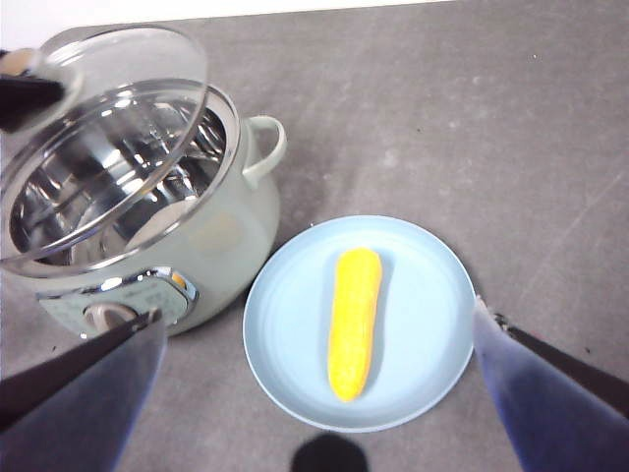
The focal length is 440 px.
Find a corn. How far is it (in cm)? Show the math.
Location: (354, 320)
Opposite edges: (345, 401), (361, 247)
Span in pixels = √((361 − 345)² + (401 − 247)²) = 155 px
Actual span ≈ 13.3 cm
Depth = focal length × actual span / span in pixels = 440 × 13.3 / 155 = 37.8 cm
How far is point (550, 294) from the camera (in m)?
0.380
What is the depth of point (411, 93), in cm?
57.9
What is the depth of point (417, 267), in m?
0.416
